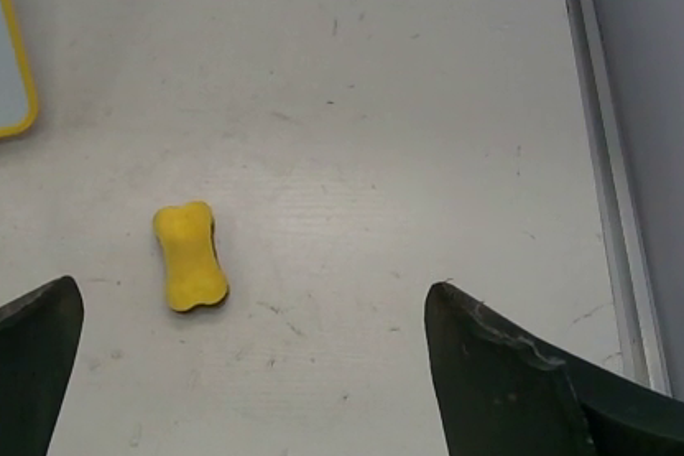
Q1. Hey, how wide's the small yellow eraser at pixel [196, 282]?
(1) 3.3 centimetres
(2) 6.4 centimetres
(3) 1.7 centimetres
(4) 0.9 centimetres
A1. (1)

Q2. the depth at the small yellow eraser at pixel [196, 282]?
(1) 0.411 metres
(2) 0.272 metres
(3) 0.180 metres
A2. (1)

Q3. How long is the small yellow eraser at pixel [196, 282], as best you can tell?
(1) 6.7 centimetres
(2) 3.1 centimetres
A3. (1)

